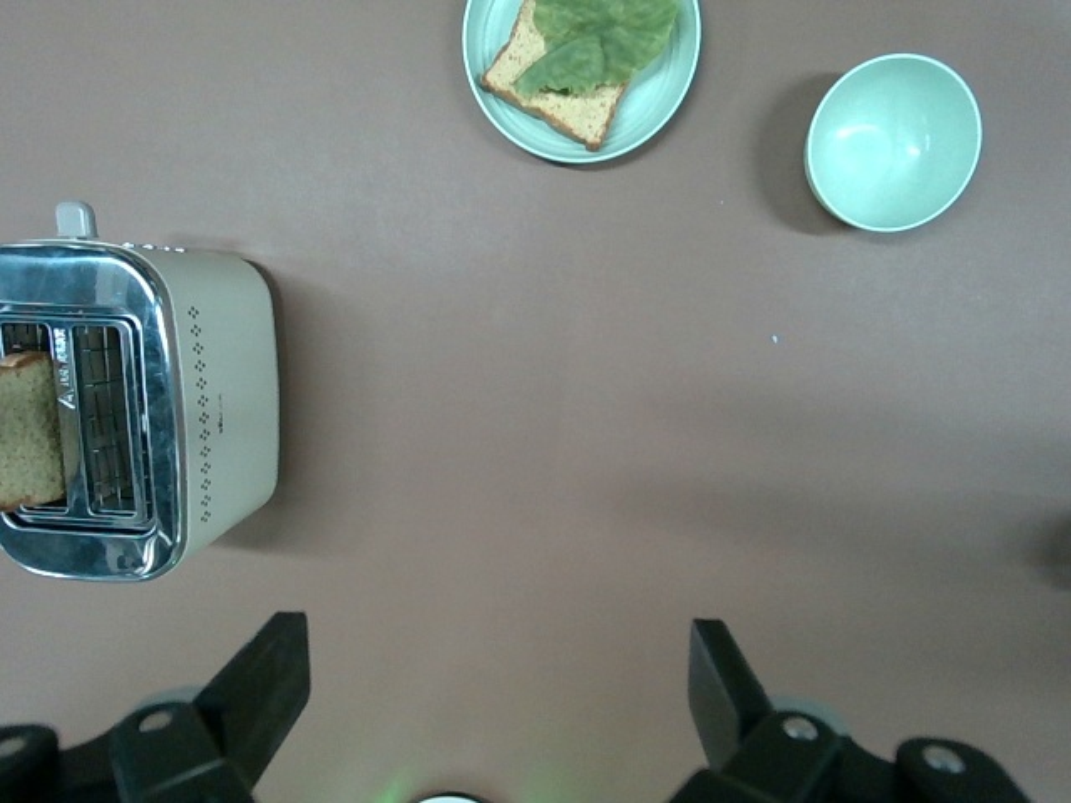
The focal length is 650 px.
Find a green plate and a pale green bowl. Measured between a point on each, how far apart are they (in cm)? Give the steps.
Green plate: at (656, 92), depth ≈ 55.5 cm
Pale green bowl: at (894, 138), depth ≈ 54.8 cm
Offset in the image plane ≈ 20.6 cm
Depth offset = 55.5 - 54.8 = 0.7 cm
Distance = sqrt(offset in the image plane^2 + depth offset^2) = sqrt(20.6^2 + 0.7^2) = 20.6 cm
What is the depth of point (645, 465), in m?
0.624
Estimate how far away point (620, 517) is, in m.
0.634
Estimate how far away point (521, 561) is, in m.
0.649
